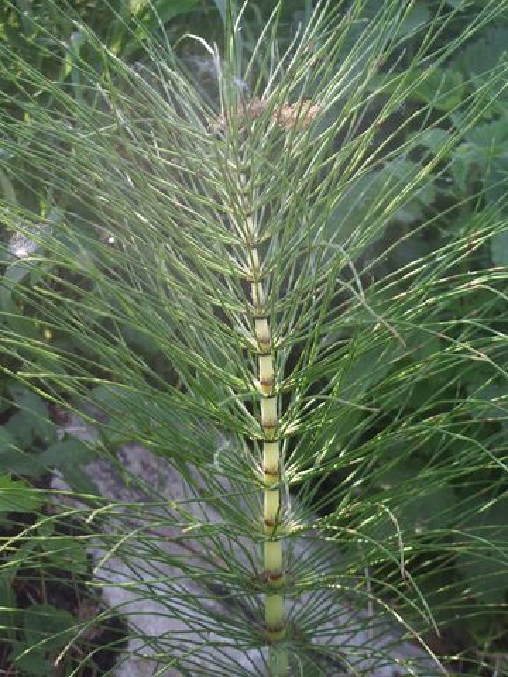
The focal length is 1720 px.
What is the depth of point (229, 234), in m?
1.12
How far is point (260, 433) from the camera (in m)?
1.16
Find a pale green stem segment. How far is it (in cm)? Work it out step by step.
Location: (267, 460)
Edge pixels: (242, 177), (280, 672)
Apparent span = sqrt((280 - 242)^2 + (672 - 177)^2) = 496 px
Actual span: about 34.0 cm
Distance from the camera = focal length * actual span / apparent span = 1720 * 34.0 / 496 = 117.9 cm
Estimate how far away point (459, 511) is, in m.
1.44
